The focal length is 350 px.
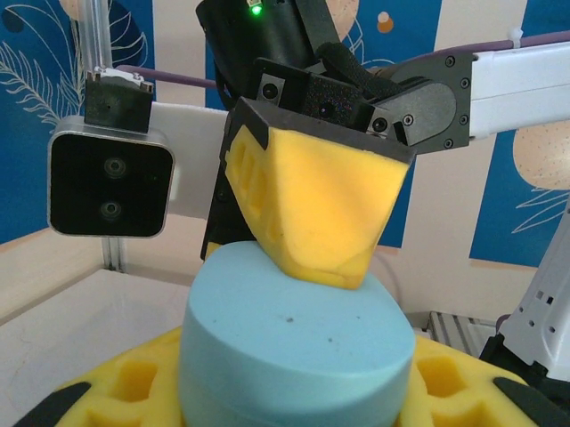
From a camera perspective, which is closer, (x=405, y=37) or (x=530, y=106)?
(x=530, y=106)

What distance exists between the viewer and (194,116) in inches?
5.75

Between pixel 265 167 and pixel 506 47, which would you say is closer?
pixel 265 167

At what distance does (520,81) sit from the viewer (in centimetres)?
22.6

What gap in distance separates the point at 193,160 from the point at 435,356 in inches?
4.71

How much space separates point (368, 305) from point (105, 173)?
4.22 inches

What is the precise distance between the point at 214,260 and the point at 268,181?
0.069 ft

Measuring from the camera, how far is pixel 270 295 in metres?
0.065

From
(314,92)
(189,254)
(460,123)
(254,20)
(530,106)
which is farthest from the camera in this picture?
(189,254)

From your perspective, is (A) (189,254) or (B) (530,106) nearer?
(B) (530,106)

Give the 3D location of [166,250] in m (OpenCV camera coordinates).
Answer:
(-0.280, 0.088, 0.820)

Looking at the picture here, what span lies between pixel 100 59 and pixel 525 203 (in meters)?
0.862

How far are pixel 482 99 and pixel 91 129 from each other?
22.1 cm

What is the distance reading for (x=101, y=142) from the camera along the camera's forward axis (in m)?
0.124

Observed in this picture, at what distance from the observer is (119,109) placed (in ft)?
0.426

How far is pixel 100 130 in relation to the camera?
126mm

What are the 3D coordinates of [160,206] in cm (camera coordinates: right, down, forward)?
(-5.0, -0.2, 14.1)

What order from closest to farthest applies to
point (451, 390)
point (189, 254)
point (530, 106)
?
point (451, 390) < point (530, 106) < point (189, 254)

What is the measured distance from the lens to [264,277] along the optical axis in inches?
2.79

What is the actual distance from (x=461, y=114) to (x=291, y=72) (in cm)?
13.3

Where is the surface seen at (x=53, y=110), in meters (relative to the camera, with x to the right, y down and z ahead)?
(-0.436, -0.192, 0.652)

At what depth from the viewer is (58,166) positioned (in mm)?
122

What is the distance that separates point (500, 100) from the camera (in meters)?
0.226
